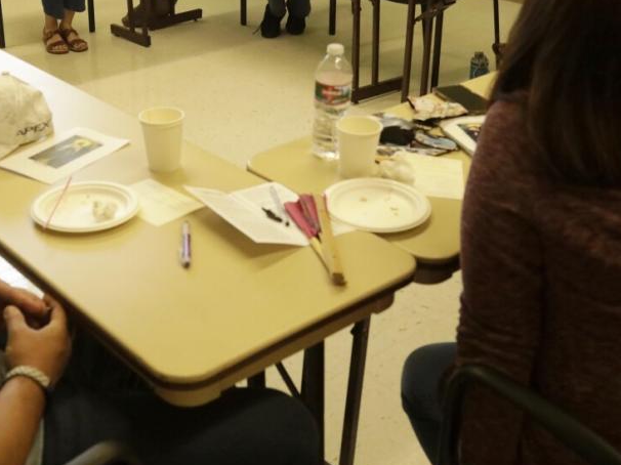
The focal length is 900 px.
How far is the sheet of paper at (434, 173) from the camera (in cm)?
163.7
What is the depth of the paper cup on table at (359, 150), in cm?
161.5
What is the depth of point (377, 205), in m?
1.517
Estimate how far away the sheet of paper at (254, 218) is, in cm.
141.3
